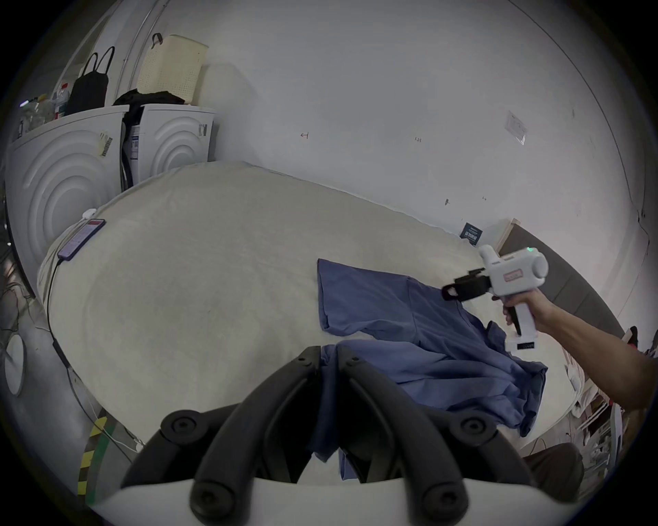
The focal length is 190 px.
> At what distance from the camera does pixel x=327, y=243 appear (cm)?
46.4 centimetres.
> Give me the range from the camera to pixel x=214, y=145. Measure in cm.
105.8 centimetres.
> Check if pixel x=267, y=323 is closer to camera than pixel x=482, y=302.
Yes.
